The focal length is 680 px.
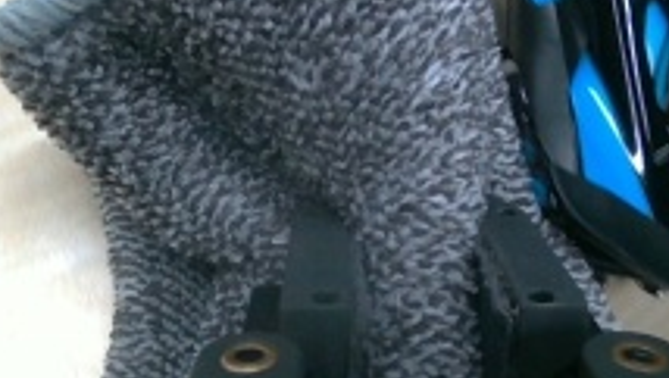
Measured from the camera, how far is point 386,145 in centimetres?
8.4

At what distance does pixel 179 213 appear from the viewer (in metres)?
0.092

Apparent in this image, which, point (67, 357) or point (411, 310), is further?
point (67, 357)

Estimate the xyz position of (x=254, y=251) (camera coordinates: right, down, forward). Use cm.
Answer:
(-1.1, 0.9, 9.4)

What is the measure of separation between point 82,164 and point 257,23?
3.1cm

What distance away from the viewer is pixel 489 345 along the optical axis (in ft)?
0.248

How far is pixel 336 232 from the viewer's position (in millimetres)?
84

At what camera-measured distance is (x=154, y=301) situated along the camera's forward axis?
9.6 cm

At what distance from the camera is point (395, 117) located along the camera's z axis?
0.274 feet

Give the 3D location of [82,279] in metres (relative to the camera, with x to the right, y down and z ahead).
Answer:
(-0.043, 0.016, 0.116)

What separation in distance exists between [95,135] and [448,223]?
4.6cm

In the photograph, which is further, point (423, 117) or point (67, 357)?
point (67, 357)

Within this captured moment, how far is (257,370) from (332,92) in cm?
3.5

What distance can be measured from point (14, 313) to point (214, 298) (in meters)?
0.040

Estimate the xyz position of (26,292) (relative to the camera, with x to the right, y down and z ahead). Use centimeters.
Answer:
(-5.2, 1.7, 11.4)

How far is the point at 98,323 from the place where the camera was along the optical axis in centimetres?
11.1

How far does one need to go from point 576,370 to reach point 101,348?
0.073 meters

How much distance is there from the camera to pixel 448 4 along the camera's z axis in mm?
84

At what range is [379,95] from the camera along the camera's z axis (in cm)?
8.3

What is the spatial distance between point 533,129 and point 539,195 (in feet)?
0.048

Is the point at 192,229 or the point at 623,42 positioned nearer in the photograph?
the point at 192,229
